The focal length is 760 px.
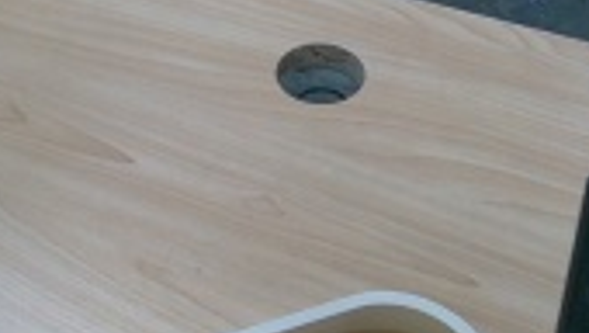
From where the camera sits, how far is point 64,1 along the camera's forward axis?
47.4cm

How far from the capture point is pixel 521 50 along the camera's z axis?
0.454 m

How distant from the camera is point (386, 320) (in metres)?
0.322

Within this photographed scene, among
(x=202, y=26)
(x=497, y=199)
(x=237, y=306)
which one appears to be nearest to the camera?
(x=237, y=306)

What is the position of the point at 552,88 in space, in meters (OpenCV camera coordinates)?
(0.135, -0.042, 0.434)

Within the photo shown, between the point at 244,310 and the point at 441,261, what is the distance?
93 millimetres

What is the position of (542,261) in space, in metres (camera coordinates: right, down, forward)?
(0.108, 0.043, 0.363)

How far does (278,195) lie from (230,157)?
0.035 meters

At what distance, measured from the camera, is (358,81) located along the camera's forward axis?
0.435 metres

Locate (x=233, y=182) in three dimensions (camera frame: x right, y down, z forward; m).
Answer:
(-0.032, 0.008, 0.383)

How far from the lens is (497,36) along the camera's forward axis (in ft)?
1.512

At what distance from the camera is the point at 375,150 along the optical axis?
400 mm

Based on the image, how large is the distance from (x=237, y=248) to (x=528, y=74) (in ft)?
0.638

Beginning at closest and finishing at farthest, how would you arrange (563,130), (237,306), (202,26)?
(237,306)
(563,130)
(202,26)

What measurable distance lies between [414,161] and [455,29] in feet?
0.351

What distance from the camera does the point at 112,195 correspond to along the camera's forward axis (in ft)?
1.228

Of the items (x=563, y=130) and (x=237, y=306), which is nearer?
(x=237, y=306)

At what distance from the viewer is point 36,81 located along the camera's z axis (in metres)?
0.426

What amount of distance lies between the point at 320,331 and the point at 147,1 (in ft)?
0.846

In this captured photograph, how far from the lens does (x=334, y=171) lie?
0.390 m

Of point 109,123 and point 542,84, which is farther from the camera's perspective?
point 542,84

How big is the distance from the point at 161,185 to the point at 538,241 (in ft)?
0.588

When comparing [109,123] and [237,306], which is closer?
[237,306]
